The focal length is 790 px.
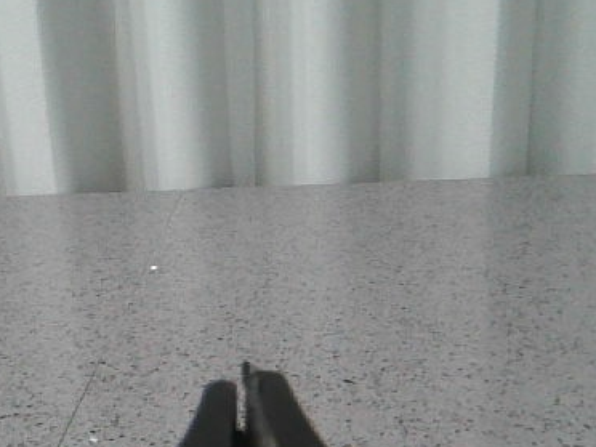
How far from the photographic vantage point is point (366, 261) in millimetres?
521

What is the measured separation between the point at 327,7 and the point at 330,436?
441mm

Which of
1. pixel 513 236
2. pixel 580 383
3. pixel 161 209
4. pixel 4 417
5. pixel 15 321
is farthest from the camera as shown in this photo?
pixel 161 209

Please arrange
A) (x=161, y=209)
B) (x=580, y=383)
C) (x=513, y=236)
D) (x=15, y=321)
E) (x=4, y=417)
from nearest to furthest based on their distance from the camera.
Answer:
(x=4, y=417) → (x=580, y=383) → (x=15, y=321) → (x=513, y=236) → (x=161, y=209)

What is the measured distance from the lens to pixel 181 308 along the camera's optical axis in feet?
1.48

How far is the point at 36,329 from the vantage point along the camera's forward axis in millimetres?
429

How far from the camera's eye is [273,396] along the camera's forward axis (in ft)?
0.34

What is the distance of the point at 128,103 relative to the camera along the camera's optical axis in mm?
719

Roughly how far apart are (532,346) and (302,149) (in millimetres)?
363

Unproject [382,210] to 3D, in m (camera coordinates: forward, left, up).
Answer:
(0.635, -0.066, 0.010)

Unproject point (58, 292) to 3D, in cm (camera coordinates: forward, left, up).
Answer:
(48.0, 14.9, -4.3)

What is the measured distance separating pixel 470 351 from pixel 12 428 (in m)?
0.22

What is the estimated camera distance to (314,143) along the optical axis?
0.72m

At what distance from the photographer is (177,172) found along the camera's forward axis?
0.72 meters

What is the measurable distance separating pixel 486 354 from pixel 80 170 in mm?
452

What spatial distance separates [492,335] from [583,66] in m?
0.38

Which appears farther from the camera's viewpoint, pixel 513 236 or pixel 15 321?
pixel 513 236

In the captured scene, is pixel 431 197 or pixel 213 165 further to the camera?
pixel 213 165

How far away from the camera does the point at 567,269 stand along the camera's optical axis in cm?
49.9

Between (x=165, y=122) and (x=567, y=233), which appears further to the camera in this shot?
(x=165, y=122)

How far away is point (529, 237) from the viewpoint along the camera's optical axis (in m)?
0.56

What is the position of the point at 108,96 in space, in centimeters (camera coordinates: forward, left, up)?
(72.3, 17.7, 11.8)

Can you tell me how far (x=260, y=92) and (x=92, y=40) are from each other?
0.16 metres
